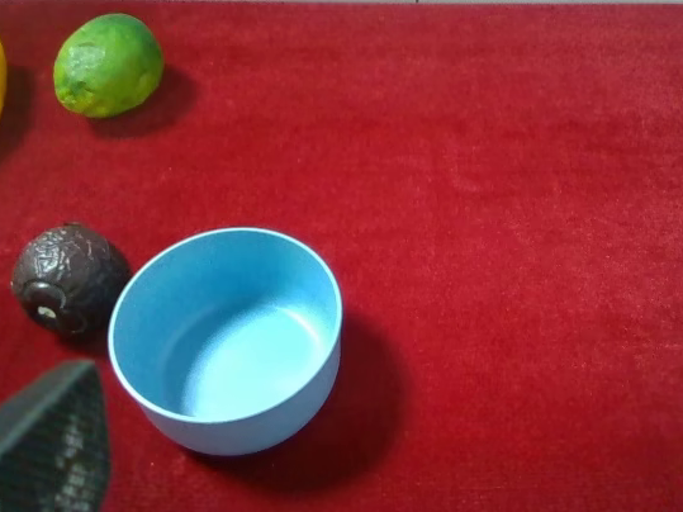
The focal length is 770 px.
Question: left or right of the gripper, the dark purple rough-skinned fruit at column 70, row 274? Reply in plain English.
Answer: Relative to my fingers, the dark purple rough-skinned fruit at column 70, row 274 is on my left.

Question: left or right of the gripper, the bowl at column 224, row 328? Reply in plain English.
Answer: Relative to my fingers, the bowl at column 224, row 328 is on my left.

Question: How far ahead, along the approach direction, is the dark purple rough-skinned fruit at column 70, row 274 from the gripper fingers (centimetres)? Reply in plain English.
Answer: The forward distance from the fingertips along the gripper's pointing direction to the dark purple rough-skinned fruit at column 70, row 274 is 26.8 centimetres.

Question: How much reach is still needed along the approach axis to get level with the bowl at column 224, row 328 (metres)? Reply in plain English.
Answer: Along the gripper's pointing direction, the bowl at column 224, row 328 lies ahead of the fingertips by 0.274 metres.

